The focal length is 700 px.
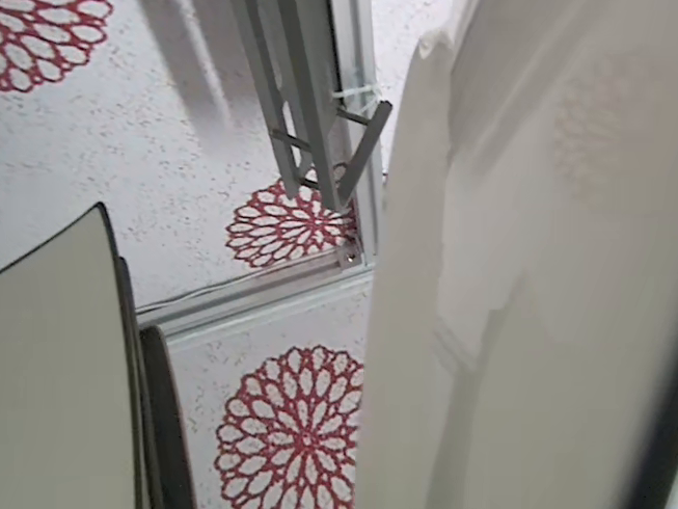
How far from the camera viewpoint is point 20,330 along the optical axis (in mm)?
420

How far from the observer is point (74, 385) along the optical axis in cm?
39.0

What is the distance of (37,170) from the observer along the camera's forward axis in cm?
62.6

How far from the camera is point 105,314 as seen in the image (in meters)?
0.398

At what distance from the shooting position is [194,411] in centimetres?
84.6

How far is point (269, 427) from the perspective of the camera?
82.8cm

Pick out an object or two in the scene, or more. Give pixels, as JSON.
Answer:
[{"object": "plate", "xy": [592, 224]}]

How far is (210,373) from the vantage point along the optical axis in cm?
86.3

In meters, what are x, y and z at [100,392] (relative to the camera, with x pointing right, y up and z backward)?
(-0.122, -0.065, -0.381)

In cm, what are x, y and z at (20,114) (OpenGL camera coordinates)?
(-24.9, 10.6, -56.9)

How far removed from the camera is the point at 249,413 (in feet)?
2.746
